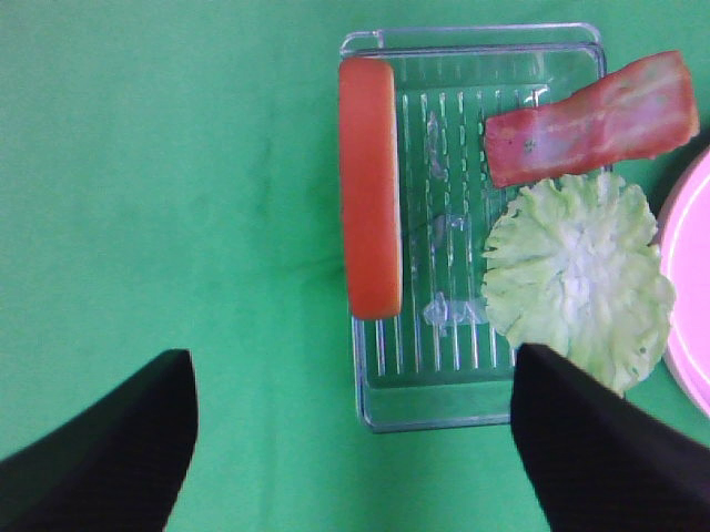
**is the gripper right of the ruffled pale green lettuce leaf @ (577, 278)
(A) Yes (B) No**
(B)

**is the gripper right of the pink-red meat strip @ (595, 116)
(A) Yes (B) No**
(B)

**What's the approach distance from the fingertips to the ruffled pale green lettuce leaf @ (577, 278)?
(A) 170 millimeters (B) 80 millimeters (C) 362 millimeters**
(A)

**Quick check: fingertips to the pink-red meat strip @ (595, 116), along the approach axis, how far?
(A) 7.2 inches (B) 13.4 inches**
(A)

